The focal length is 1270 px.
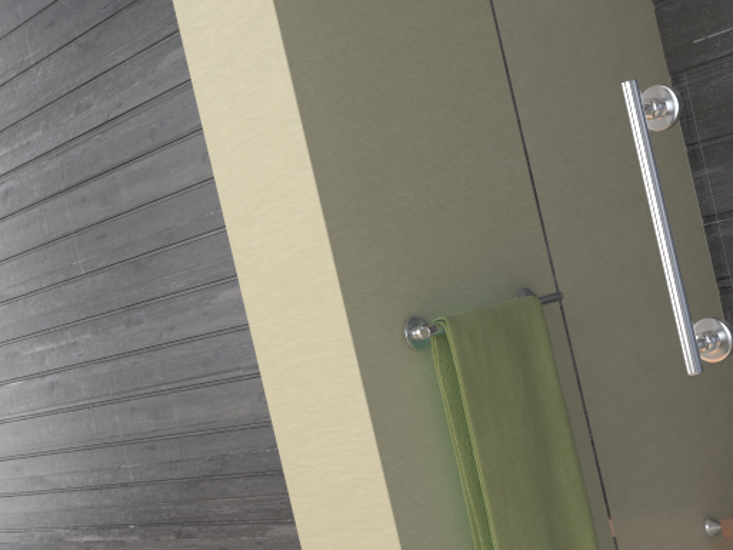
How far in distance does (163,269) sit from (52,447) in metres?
0.92

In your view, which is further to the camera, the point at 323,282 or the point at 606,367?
the point at 323,282

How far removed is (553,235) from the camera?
1.44 metres

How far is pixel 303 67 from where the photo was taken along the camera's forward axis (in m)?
1.67

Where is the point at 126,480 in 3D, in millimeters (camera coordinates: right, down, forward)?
(-708, 608, 3674)

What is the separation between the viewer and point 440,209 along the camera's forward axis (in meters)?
1.81

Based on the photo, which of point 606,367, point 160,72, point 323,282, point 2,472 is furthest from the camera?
point 2,472

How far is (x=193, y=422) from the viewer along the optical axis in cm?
340

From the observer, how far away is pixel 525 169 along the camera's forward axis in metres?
1.96

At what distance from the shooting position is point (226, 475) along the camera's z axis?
334 centimetres

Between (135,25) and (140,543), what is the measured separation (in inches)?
58.8

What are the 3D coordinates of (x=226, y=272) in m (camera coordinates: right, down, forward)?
(-0.35, -0.01, 3.20)

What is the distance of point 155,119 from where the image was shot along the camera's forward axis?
10.8 feet

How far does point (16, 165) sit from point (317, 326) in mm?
2397

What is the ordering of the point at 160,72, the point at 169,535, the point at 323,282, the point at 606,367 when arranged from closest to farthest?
the point at 606,367 < the point at 323,282 < the point at 160,72 < the point at 169,535

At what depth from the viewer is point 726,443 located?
1330 mm

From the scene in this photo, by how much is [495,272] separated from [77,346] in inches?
85.2

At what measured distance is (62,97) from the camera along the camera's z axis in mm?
3603

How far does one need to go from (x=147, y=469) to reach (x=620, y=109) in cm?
251

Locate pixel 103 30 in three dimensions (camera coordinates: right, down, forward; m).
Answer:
(-0.71, -0.66, 3.40)

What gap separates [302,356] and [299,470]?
17 centimetres

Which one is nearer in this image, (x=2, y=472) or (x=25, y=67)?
(x=25, y=67)

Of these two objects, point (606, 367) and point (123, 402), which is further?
point (123, 402)
